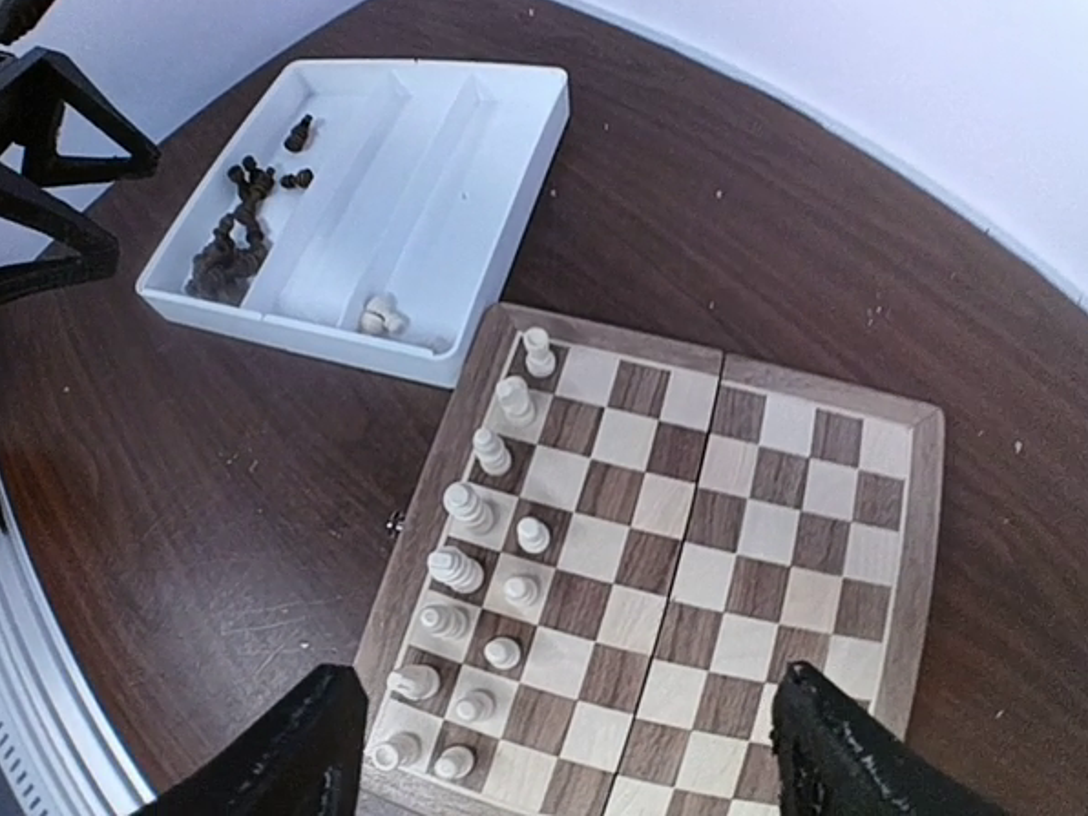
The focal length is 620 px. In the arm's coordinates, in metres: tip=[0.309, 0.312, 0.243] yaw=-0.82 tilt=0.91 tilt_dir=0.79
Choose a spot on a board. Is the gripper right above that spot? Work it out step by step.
Board: at (736, 506)
Where the gripper would land: (590, 689)
Error right in the image ≈ 0.079 m
Error up in the image ≈ 0.089 m
Image right, in the arm's axes = (cos(yaw), sin(yaw)) = (cos(-0.82), sin(-0.82)) = (0.682, -0.731)
Image up, in the arm's axes = (-sin(yaw), cos(yaw)) = (0.731, 0.682)
Move = error right × image right + error up × image up = 0.079 × (0.682, -0.731) + 0.089 × (0.731, 0.682) = (0.119, 0.003) m
New position = tip + move = (0.309, 0.312) + (0.119, 0.003) = (0.428, 0.315) m
Length of the move = √(0.119² + 0.003²) = 0.119 m
Lined up (within 0.02 m)? 0.119 ≥ 0.02, so no
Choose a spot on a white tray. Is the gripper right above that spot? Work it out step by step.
White tray: at (428, 154)
Where the gripper would land: (590, 689)
Error right in the image ≈ -0.112 m
Error up in the image ≈ 0.378 m
Image right, in the arm's axes = (cos(yaw), sin(yaw)) = (cos(-0.82), sin(-0.82)) = (0.682, -0.731)
Image up, in the arm's axes = (-sin(yaw), cos(yaw)) = (0.731, 0.682)
Move = error right × image right + error up × image up = -0.112 × (0.682, -0.731) + 0.378 × (0.731, 0.682) = (0.200, 0.340) m
New position = tip + move = (0.309, 0.312) + (0.200, 0.340) = (0.509, 0.652) m
Length of the move = √(0.200² + 0.340²) = 0.394 m
Lined up (within 0.02 m)? 0.394 ≥ 0.02, so no
